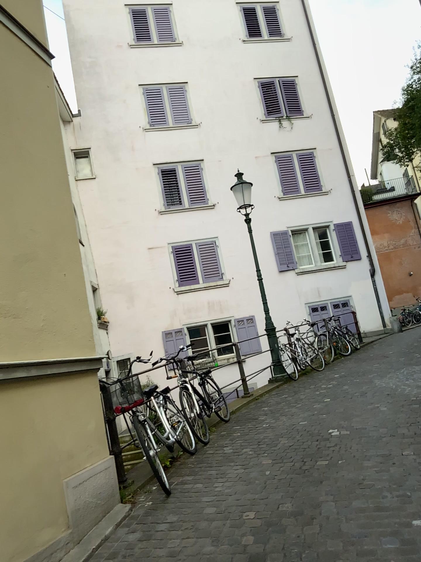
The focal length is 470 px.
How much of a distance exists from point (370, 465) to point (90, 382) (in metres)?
2.38

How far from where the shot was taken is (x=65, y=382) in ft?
11.7

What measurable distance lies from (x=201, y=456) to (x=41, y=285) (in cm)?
250

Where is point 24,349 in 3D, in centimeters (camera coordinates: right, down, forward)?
(-126, 47, 316)

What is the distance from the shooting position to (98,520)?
344 centimetres

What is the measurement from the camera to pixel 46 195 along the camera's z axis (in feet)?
12.6

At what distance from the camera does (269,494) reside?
11.6 feet

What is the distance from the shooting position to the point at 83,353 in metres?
3.89

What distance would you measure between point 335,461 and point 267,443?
103cm

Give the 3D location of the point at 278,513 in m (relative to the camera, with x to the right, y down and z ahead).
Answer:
(0.46, 1.59, 3.19)

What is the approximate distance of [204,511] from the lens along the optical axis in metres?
3.43

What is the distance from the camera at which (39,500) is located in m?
2.96

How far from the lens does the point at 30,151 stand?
3807mm

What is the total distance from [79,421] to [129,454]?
1278mm

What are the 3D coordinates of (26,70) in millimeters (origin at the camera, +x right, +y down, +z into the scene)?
(-1572, -1775, 3980)

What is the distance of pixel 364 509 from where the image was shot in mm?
3041
